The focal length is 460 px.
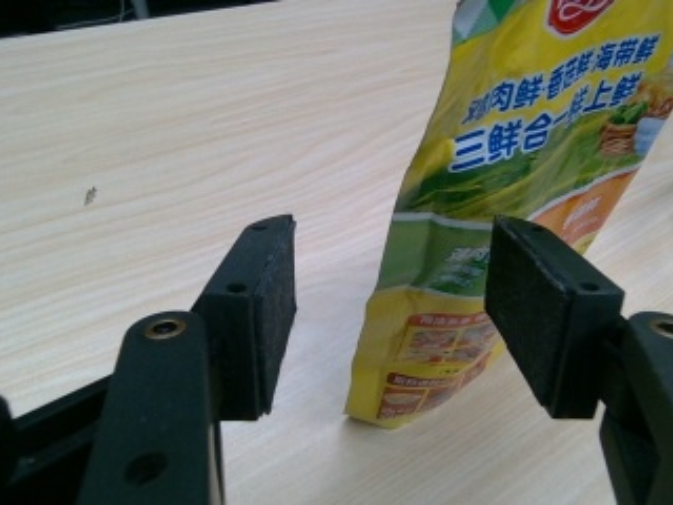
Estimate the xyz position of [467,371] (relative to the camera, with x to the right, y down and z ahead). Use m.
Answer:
(0.053, 0.047, 0.179)

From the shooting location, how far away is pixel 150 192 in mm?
291

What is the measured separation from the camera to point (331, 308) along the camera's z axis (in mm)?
246

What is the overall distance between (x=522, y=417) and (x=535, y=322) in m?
0.155

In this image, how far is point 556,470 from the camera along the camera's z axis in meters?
0.199

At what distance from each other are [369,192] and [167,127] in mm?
155

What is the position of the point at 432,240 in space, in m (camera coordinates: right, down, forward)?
(0.023, -0.003, 0.106)

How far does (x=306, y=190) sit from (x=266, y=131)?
0.068 meters

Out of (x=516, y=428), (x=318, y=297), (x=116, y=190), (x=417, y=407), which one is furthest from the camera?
(x=116, y=190)

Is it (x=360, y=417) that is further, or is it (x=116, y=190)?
(x=116, y=190)

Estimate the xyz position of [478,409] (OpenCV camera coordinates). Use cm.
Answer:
(6.8, 7.5, 21.5)

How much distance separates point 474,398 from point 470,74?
0.177 m

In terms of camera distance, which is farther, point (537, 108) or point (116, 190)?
point (116, 190)

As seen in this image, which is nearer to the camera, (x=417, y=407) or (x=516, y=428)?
(x=417, y=407)

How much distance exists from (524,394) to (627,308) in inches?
3.73

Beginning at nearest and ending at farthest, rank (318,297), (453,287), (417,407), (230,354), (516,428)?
1. (230,354)
2. (453,287)
3. (417,407)
4. (516,428)
5. (318,297)

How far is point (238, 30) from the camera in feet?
1.439

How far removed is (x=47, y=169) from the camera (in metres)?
0.299

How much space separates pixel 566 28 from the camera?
82 millimetres

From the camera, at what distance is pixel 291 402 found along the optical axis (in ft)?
0.695

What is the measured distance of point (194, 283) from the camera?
0.822 feet

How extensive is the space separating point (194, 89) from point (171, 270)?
0.596 feet

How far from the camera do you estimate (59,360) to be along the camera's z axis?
21.8cm
